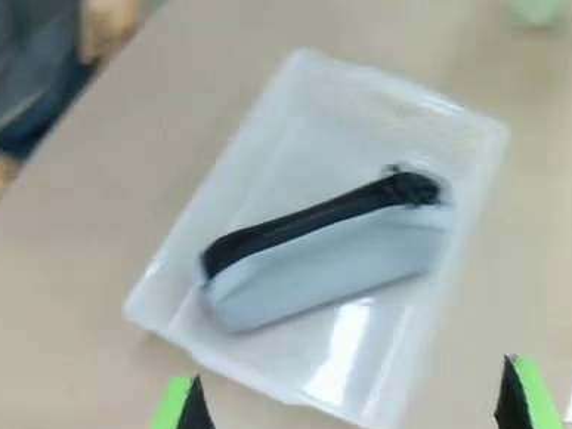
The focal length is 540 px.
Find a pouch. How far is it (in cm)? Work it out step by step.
Position in the image: (377, 234)
Endpoints: (207, 302), (450, 202)
Size in pixels = √((450 - 207)² + (302 - 202)²) = 263 px
Physical size ≈ 20.6 cm
Depth = focal length · physical size / size in pixels = 540 · 20.6 / 263 = 42.3 cm
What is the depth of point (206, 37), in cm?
59.7
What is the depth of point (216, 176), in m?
0.443
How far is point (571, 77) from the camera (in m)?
0.601
